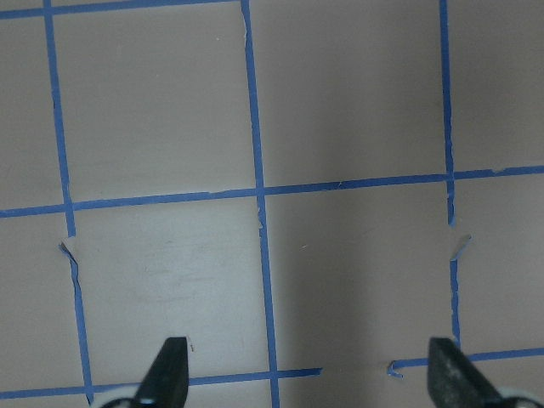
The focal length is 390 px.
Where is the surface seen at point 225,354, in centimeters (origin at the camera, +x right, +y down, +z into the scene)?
(-6.5, 19.5, 50.9)

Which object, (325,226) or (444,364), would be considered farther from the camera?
(325,226)

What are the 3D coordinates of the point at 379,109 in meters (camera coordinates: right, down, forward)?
(0.129, -0.117, 0.489)

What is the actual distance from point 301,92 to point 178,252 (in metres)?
0.252

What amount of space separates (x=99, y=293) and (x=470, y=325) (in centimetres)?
48.1

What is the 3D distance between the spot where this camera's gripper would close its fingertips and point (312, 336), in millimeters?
368

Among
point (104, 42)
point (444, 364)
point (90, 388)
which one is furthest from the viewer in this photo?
point (90, 388)

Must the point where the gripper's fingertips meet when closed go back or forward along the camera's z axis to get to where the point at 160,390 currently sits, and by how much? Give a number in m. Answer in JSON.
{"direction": "back", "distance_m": 0.048}

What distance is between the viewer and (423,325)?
0.510 m

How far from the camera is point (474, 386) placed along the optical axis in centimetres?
11.2

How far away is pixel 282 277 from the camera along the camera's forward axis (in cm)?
50.3

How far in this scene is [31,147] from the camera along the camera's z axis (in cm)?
48.6

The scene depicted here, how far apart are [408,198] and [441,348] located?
384 mm

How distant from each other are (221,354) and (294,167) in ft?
0.853

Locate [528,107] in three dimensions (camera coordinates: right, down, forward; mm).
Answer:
(317, -120, 491)

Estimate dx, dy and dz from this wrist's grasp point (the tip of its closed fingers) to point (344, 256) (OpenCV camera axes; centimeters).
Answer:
(7.6, 0.9, 34.1)

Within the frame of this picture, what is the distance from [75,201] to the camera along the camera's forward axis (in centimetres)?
49.2

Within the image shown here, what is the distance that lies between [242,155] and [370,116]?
16.6 centimetres

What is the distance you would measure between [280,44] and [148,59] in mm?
163

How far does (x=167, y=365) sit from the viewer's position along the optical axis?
0.124m

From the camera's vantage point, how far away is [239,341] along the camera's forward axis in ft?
1.667

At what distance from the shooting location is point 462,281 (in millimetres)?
507

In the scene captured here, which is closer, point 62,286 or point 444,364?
point 444,364

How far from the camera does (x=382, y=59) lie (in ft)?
1.591

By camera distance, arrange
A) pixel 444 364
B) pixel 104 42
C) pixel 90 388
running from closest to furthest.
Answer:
pixel 444 364
pixel 104 42
pixel 90 388

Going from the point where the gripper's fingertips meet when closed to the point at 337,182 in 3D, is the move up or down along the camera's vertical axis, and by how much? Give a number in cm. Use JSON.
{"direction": "up", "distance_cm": 8.5}
